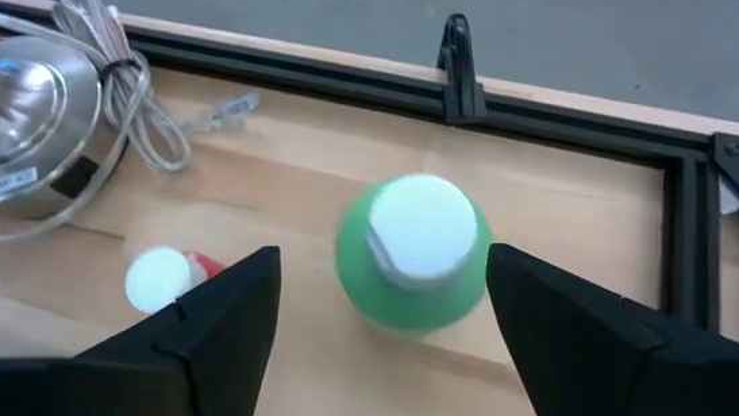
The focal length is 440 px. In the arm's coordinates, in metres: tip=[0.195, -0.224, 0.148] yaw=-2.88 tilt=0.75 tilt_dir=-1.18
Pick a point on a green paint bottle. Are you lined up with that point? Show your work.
Green paint bottle: pixel (412, 266)
Going straight down, the gripper lands at: (394, 266)
Gap right in the image: about 0.004 m
Gap up in the image: about 0.000 m
Image right, in the arm's axes = (cos(yaw), sin(yaw)) = (cos(-2.88), sin(-2.88)) = (-0.966, -0.259)
Image up, in the arm's axes = (-sin(yaw), cos(yaw)) = (0.259, -0.966)
Move = gap right * image right + gap up * image up = 0.004 * (-0.966, -0.259) + 0.000 * (0.259, -0.966) = (-0.004, -0.001) m
Goal = tip + move = (0.195, -0.224) + (-0.004, -0.001) = (0.191, -0.225) m
Length of the move = sqrt((-0.004)^2 + (-0.001)^2) = 0.004 m
Lined up (within 0.02 m)? 0.004 < 0.02, so yes
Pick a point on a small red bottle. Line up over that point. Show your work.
Small red bottle: pixel (169, 277)
Going straight down, the gripper lands at: (394, 266)
Gap right in the image: about -0.092 m
Gap up in the image: about 0.009 m, ignoring height (the point only appears below the landing spot because of the viewpoint)
Image right, in the arm's axes = (cos(yaw), sin(yaw)) = (cos(-2.88), sin(-2.88)) = (-0.966, -0.259)
Image up, in the arm's axes = (-sin(yaw), cos(yaw)) = (0.259, -0.966)
Move = gap right * image right + gap up * image up = -0.092 * (-0.966, -0.259) + 0.009 * (0.259, -0.966) = (0.091, 0.015) m
Goal = tip + move = (0.195, -0.224) + (0.091, 0.015) = (0.286, -0.209) m
Length of the move = sqrt(0.091^2 + 0.015^2) = 0.092 m
Lined up before the move (within 0.02 m)? 0.092 >= 0.02, so no
